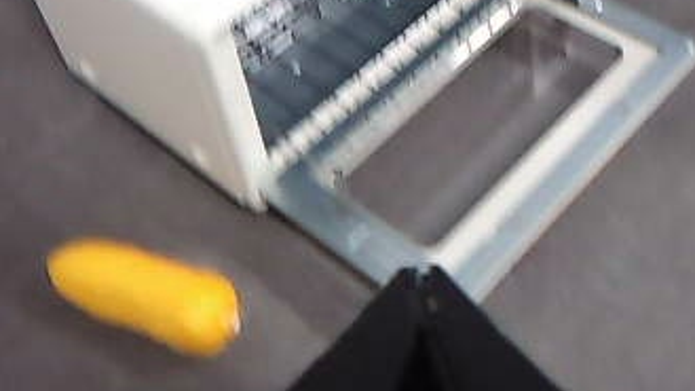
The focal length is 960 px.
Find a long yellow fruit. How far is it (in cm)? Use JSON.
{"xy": [134, 288], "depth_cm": 59.0}
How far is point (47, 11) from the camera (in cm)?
65.7
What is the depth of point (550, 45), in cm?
74.5
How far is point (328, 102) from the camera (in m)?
0.686
